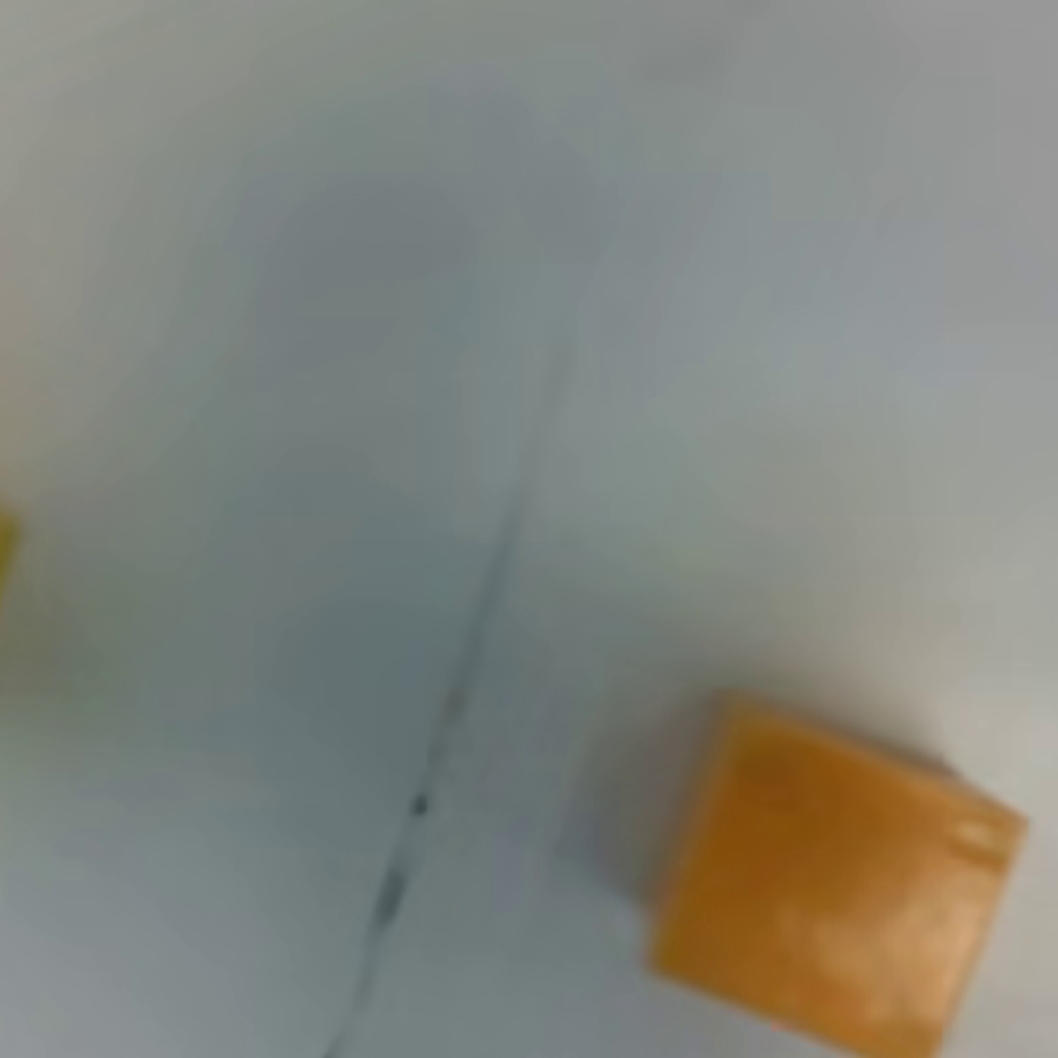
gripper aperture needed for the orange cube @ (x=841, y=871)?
4.4 cm, roughly.
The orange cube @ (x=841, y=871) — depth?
Depth: 23.7 cm.
